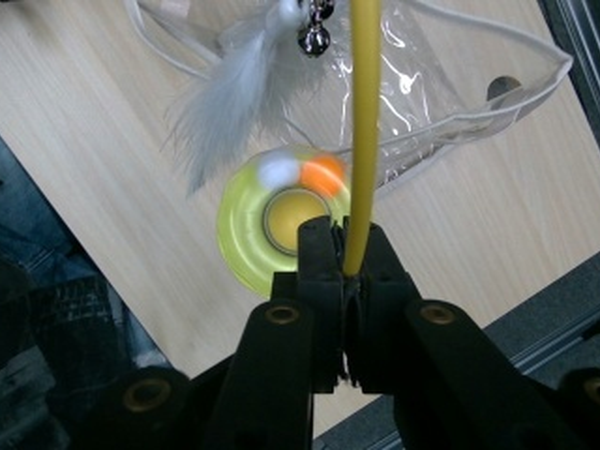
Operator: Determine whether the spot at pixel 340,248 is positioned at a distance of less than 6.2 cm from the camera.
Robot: no
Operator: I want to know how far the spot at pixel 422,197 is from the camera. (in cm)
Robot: Around 49.5 cm.
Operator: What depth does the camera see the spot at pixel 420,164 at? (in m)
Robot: Somewhere near 0.484 m.
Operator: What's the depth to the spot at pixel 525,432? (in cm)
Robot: It's about 4.9 cm away.
